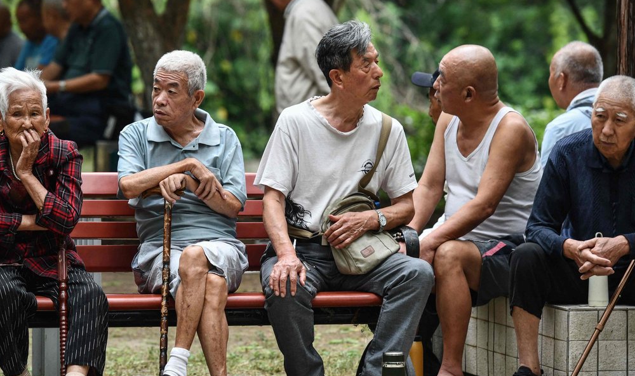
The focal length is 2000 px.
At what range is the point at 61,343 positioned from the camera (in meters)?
8.38

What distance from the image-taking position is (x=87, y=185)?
9.71 m

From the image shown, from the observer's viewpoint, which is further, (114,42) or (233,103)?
(233,103)

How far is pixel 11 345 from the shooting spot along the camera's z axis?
8.21 metres

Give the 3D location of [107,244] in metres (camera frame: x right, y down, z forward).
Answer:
(-1.07, 0.29, 10.21)

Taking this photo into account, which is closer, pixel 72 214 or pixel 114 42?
pixel 72 214

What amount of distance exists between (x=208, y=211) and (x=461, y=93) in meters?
1.52

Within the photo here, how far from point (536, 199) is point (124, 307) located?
2.12m

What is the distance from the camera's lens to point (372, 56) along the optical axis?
9150 millimetres

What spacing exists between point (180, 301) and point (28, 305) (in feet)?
2.10

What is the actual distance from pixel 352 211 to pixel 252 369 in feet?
10.5

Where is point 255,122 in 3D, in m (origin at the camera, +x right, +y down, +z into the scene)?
(-1.45, -1.53, 47.01)

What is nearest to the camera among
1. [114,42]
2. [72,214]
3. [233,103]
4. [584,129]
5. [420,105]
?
[72,214]

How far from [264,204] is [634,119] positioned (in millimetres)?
1726

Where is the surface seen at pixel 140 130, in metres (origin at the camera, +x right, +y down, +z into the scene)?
(-0.83, -0.27, 9.38)

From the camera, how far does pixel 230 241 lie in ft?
30.1

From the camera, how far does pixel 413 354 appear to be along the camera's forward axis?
32.0 feet

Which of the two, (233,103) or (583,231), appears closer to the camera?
(583,231)

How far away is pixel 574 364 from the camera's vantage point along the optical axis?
9.08 m

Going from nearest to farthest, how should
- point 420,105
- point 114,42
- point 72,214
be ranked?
point 72,214 < point 114,42 < point 420,105

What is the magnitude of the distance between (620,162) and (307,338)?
5.71 ft

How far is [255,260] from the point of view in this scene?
9.97 m

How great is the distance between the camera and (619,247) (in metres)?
8.89
